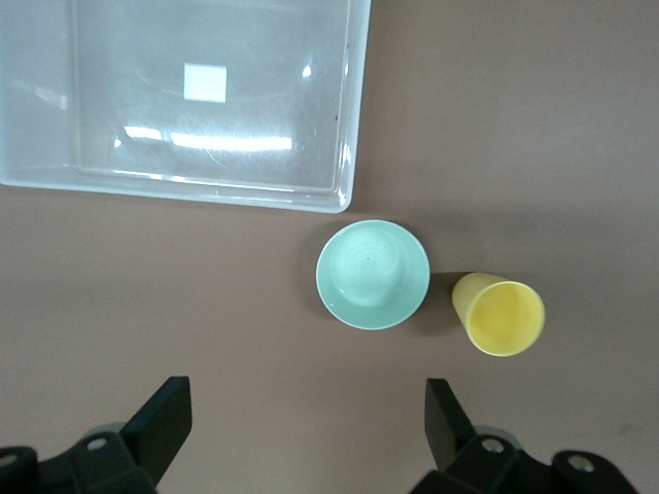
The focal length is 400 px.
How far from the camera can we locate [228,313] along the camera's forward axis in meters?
0.475

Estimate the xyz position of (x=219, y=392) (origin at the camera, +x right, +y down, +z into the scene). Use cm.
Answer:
(-14.0, 17.6, 49.4)

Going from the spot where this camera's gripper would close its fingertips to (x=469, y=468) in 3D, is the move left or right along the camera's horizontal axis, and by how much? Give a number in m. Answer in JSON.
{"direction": "right", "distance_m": 0.043}

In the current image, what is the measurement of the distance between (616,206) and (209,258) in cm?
47.0

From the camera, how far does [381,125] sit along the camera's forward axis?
43.5 centimetres

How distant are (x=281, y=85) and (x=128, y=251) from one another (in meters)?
0.257

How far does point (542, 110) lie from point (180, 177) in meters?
0.405

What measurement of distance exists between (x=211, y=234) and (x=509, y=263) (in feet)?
1.136

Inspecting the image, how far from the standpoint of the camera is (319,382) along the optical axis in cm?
49.2

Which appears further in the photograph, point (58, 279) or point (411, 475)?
point (411, 475)

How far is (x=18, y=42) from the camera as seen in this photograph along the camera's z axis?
36.0 centimetres

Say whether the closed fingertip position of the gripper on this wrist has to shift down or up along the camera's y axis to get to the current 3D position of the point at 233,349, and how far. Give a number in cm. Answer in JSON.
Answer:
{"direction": "down", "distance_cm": 5.7}

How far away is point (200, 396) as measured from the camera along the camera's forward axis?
495mm

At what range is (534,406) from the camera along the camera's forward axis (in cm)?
49.7

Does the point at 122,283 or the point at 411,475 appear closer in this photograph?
the point at 122,283

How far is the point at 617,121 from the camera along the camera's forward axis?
0.433 metres

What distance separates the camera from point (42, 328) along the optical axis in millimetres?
479

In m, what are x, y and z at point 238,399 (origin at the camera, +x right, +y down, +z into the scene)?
(-0.118, 0.185, 0.496)

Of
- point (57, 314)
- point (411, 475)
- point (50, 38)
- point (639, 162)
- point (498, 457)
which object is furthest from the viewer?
point (411, 475)

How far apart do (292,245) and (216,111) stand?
0.168 meters

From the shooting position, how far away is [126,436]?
0.114m

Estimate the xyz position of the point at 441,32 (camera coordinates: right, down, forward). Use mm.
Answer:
(114, -231, 417)

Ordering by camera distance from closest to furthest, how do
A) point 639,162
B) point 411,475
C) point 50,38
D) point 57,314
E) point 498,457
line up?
point 498,457, point 50,38, point 639,162, point 57,314, point 411,475

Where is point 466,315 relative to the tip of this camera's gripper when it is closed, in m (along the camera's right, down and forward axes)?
(0.143, 0.001, 0.229)

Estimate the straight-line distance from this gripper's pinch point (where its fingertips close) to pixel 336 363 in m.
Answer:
0.332

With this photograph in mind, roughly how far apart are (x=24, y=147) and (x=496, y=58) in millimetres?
483

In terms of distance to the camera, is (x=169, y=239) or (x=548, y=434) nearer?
(x=169, y=239)
